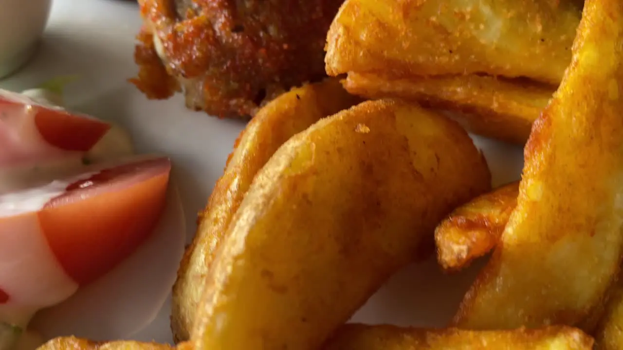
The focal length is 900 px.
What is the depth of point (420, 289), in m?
0.18
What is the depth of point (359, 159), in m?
0.15
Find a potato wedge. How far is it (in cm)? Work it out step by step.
Location: (334, 225)
Endpoints: (197, 347), (448, 120)
Span in pixels = sqrt((448 - 197)**2 + (347 - 120)**2) = 338 px
Real span ~ 5.6 cm
Depth = focal length * real span / span in pixels = 900 * 5.6 / 338 = 14.9 cm
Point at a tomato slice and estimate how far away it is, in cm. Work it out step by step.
Location: (104, 217)
Endpoints: (56, 257), (169, 164)
Span in pixels = sqrt((169 - 56)**2 + (257 - 164)**2) = 146 px
Real span ~ 3.1 cm
Depth = focal length * real span / span in pixels = 900 * 3.1 / 146 = 19.1 cm
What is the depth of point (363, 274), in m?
0.15
